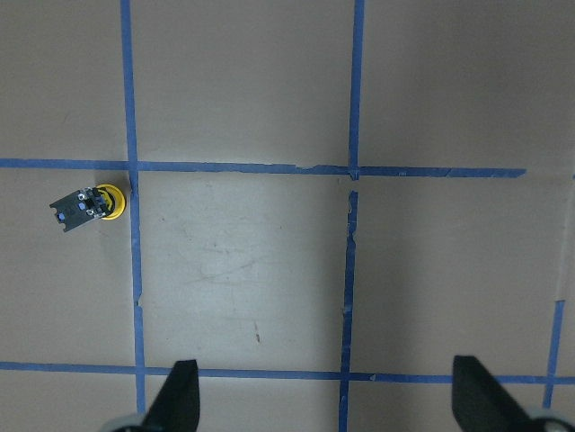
<question>So which is further, the spot at (196, 389) or the spot at (538, 229)? Answer in a sentence.</question>
<answer>Of the spot at (196, 389) and the spot at (538, 229), the camera is farther from the spot at (538, 229).</answer>
<question>What's the 3D distance the spot at (313, 284) to the spot at (81, 383) in inches? Answer in a sentence.</question>
<answer>The spot at (313, 284) and the spot at (81, 383) sit about 11.9 inches from each other.</answer>
<question>How far back from the lens is the spot at (284, 97) in inches? Answer in a sentence.</question>
<answer>The spot at (284, 97) appears at a camera distance of 17.4 inches.</answer>
<question>is the camera less than 30 inches away from the spot at (313, 284)</question>
<answer>Yes.</answer>
<question>Estimate the distance that separates the spot at (196, 389) and the spot at (299, 288). I need it in inches. Answer in a sentence.</question>
<answer>The vector from the spot at (196, 389) to the spot at (299, 288) has a length of 13.2 inches.</answer>
